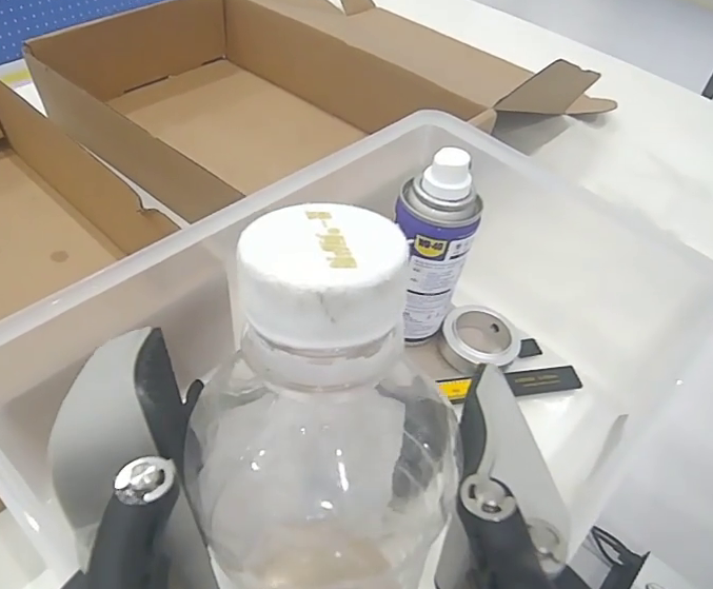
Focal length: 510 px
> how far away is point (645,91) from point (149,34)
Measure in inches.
About 22.2in, straight-line.
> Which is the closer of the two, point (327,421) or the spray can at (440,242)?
Looks like point (327,421).
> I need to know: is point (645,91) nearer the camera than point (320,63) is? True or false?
False
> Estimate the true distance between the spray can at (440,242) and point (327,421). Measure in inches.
Around 7.0in, point to point.
